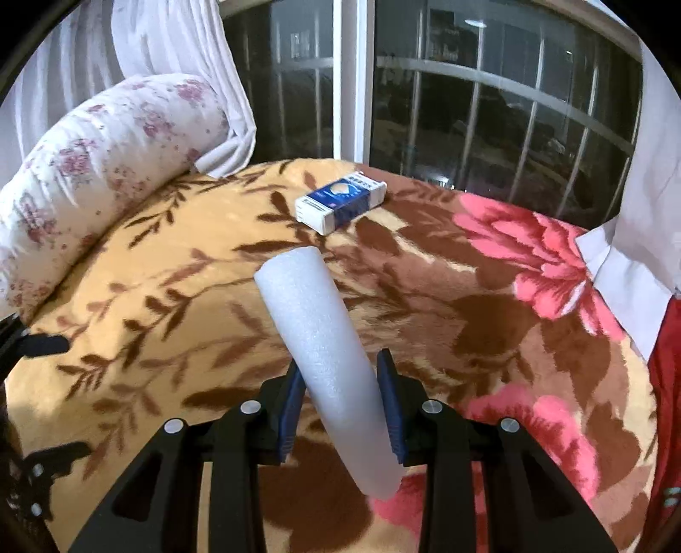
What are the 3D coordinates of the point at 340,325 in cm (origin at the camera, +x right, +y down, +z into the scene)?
(-0.1, 1.2, 10.5)

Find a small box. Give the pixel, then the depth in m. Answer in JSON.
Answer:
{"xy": [341, 203], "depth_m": 0.299}

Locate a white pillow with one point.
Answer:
(98,156)

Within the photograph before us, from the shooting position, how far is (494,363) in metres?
0.20

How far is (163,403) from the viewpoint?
0.568 ft

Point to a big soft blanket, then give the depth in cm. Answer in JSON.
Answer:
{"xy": [179, 297], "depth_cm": 24.4}

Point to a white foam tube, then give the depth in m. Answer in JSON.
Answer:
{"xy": [324, 349], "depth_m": 0.100}

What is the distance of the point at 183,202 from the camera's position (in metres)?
0.39

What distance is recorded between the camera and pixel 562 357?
18.9 centimetres

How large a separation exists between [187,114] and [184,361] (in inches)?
18.92

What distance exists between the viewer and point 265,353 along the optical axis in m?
0.21

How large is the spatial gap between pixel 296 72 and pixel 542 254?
0.60 meters

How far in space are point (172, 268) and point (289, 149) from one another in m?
0.47

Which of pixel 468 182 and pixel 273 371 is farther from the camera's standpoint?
pixel 468 182

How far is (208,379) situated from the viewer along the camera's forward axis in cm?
19.0

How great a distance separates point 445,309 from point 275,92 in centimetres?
62.2

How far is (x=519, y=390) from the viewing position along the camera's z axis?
6.89 inches

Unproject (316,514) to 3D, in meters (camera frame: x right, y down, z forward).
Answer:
(-0.018, 0.147, 0.129)

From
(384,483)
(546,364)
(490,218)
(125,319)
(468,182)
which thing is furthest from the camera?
(468,182)

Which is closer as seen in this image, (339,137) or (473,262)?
(473,262)

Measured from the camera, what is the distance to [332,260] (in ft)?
0.93
